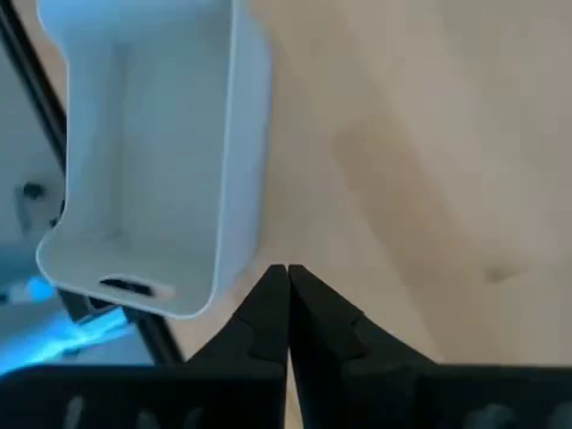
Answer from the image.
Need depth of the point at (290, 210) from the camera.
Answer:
~10.9 inches
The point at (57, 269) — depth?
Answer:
~9.6 inches
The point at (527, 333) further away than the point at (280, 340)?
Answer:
Yes
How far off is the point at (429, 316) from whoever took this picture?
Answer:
~10.3 inches
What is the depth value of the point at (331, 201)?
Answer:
~10.6 inches
